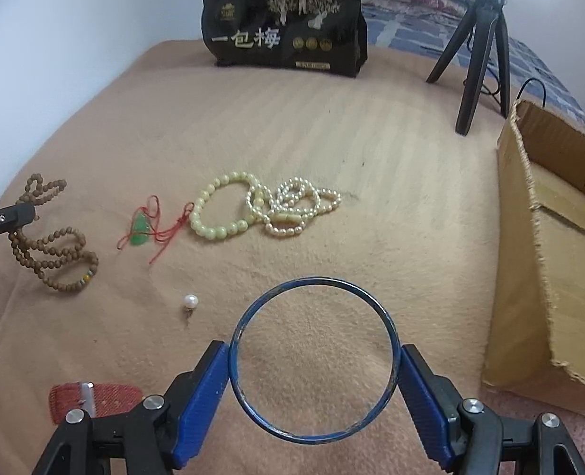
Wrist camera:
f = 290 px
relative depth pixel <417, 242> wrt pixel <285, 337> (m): 0.029
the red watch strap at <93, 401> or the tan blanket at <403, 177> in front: red watch strap
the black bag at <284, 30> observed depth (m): 0.318
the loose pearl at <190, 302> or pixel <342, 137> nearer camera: loose pearl at <190, 302>
